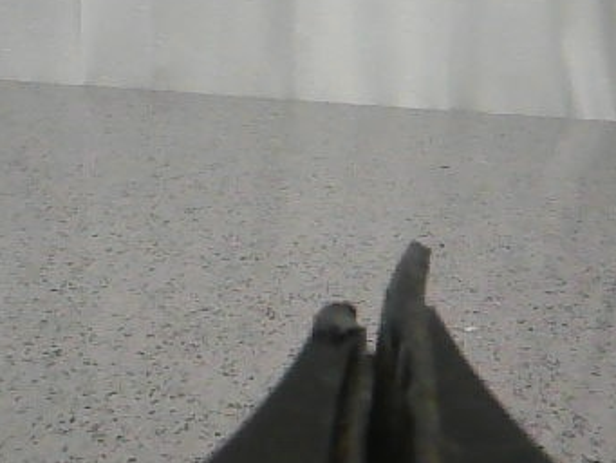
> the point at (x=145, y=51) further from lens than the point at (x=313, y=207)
yes
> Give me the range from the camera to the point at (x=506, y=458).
approximately 81 mm
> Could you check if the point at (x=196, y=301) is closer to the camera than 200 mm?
no
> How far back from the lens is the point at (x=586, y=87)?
approximately 779 mm
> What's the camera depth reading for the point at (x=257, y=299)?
approximately 406 mm
